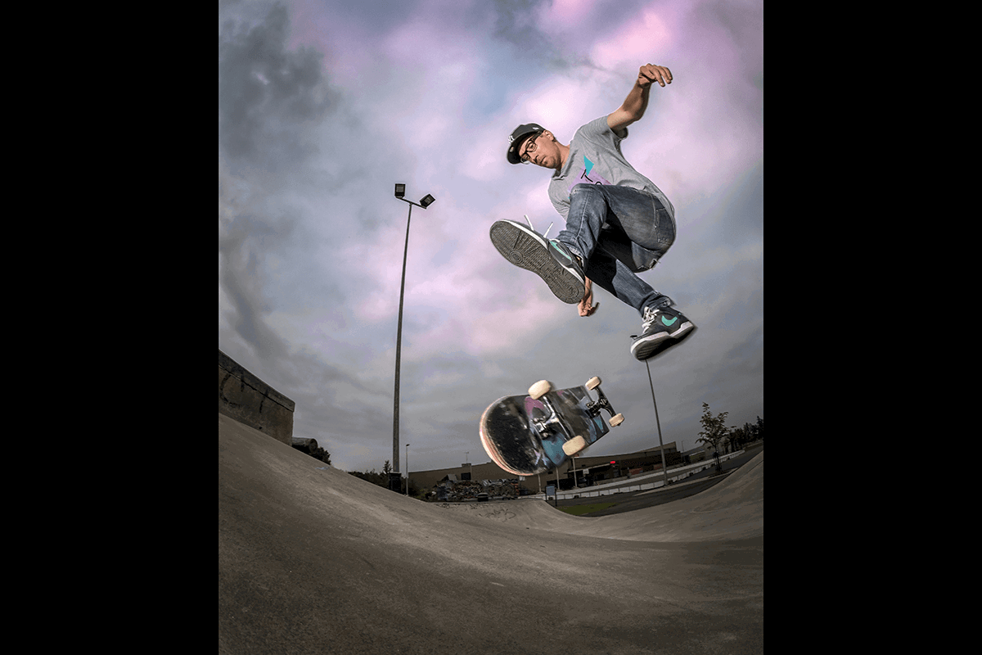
Input: What is the depth value of the skateboard? (in cm)
Output: about 200 centimeters
Input: i need the depth for the young man in mid-air
(in cm)
Output: about 194 centimeters
Input: If you measured straight from the young man in mid-air seen at (600, 220) to the skateboard seen at (544, 426) with a ruler, what would you get? (in cm)
Output: about 83 centimeters
